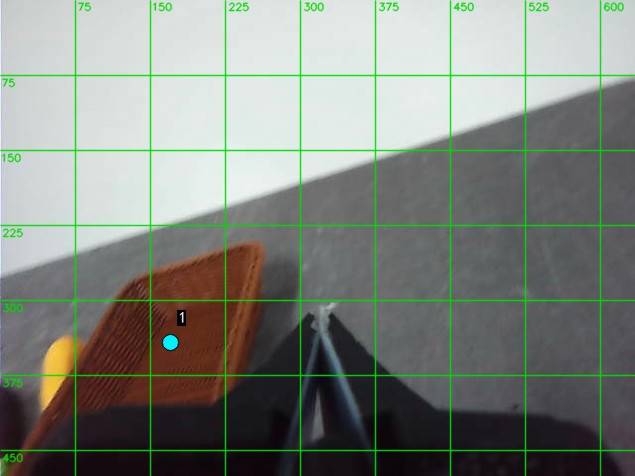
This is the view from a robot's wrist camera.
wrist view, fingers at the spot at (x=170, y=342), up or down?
down
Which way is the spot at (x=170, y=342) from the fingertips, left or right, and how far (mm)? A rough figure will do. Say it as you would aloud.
one hundred eighty-one millimetres to the left
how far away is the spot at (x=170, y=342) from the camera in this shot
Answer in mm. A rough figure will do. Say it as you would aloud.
five hundred twenty-seven millimetres
